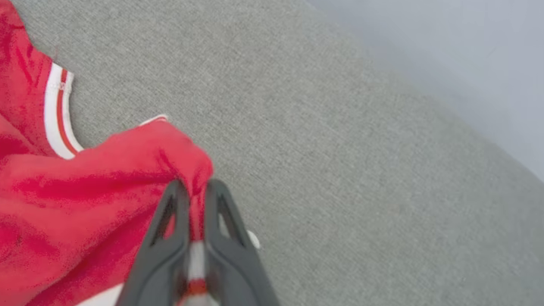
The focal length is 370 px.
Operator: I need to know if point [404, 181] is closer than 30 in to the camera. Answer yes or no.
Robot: yes
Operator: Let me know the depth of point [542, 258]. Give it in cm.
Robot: Somewhere near 35.2 cm.
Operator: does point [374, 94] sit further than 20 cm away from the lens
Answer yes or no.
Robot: yes
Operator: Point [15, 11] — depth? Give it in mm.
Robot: Point [15, 11] sits about 226 mm away.
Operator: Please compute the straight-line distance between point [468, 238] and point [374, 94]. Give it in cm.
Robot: roughly 13.5 cm
